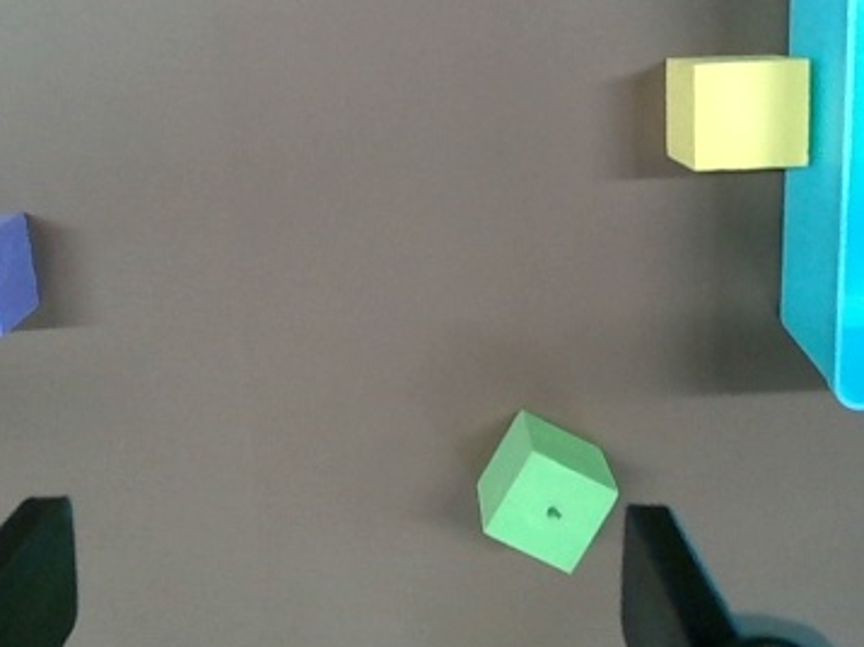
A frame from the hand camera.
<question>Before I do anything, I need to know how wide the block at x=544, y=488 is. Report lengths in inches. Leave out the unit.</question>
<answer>3.1</answer>
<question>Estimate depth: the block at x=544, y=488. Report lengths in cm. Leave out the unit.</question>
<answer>55.3</answer>
